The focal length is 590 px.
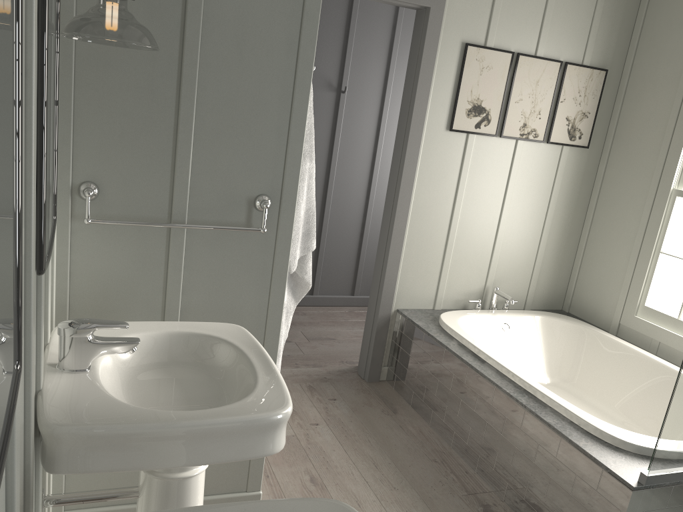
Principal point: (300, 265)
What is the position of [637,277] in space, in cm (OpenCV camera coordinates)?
(194, 7, 339)

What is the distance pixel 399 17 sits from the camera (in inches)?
170

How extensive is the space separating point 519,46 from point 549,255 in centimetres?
130

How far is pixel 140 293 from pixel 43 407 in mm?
756

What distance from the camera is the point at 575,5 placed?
3.29 meters

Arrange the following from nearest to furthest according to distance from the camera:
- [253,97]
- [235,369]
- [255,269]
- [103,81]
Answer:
[235,369], [103,81], [253,97], [255,269]

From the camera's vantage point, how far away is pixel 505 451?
258 centimetres

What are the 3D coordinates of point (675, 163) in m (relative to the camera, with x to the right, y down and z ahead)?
(2.03, -0.55, 3.19)

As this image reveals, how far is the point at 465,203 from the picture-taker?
3.44m

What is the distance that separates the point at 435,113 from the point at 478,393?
4.93 feet

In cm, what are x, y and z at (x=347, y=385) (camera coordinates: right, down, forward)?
(28, 71, 347)

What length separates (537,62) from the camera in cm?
330

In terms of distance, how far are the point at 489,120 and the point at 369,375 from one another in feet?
5.35

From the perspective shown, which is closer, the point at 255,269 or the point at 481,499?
the point at 255,269

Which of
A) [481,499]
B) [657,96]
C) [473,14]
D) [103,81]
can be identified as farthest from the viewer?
[657,96]

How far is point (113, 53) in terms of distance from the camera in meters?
1.69

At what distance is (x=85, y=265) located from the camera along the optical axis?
6.02 feet

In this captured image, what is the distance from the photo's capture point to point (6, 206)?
0.57 metres

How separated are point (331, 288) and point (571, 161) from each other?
2.02 meters

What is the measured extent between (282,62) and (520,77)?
6.49 ft

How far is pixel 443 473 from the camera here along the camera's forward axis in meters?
2.73

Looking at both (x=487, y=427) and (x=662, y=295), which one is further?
(x=662, y=295)
